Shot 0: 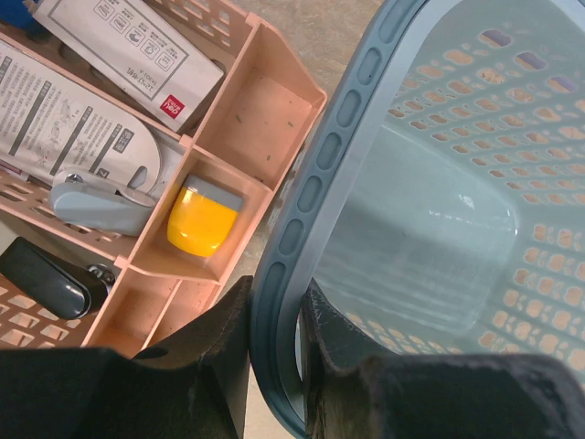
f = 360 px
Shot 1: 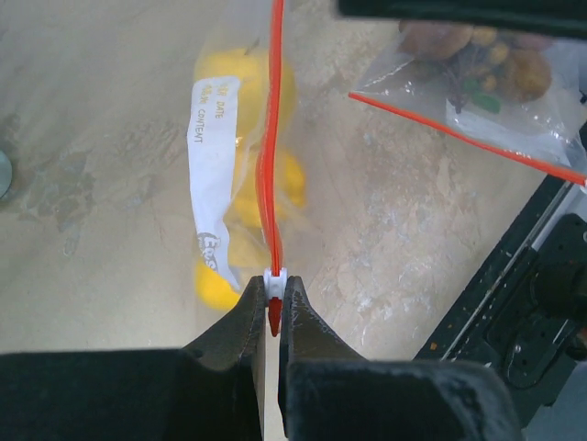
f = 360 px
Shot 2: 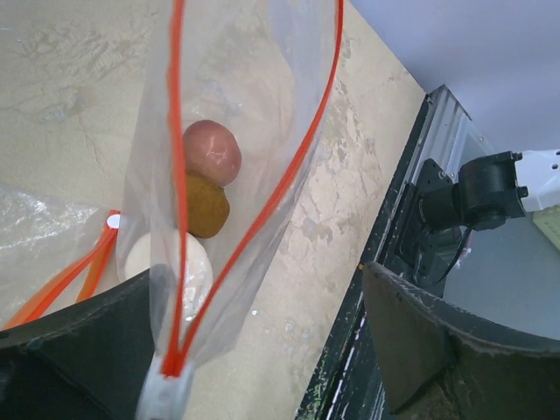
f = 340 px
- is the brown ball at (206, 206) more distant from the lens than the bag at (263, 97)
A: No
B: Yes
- A: No
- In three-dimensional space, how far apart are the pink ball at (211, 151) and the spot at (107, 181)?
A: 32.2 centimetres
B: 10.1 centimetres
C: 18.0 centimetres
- B: 10.1 centimetres
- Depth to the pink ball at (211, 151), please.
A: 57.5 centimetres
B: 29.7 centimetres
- B: 29.7 centimetres
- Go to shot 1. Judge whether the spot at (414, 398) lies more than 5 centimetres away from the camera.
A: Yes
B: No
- B: No
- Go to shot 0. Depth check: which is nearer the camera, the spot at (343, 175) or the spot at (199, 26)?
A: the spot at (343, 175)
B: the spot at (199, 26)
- A: the spot at (343, 175)
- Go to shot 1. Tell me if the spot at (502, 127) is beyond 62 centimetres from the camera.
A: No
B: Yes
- A: No
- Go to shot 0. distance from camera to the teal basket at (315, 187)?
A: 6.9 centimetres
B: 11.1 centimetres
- B: 11.1 centimetres
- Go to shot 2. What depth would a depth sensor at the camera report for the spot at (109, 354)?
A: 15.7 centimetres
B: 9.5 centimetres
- B: 9.5 centimetres
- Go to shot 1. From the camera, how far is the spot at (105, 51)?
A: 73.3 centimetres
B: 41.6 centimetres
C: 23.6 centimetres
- B: 41.6 centimetres
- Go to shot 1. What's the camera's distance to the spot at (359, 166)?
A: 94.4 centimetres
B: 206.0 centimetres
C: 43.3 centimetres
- C: 43.3 centimetres
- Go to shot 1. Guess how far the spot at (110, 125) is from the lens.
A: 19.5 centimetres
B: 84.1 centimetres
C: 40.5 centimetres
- C: 40.5 centimetres
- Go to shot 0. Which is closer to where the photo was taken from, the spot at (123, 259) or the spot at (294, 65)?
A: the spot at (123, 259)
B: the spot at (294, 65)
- A: the spot at (123, 259)
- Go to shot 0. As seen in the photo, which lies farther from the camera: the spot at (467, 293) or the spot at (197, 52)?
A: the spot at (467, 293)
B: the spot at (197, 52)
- A: the spot at (467, 293)
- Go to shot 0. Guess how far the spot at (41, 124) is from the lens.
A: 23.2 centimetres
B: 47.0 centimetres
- A: 23.2 centimetres
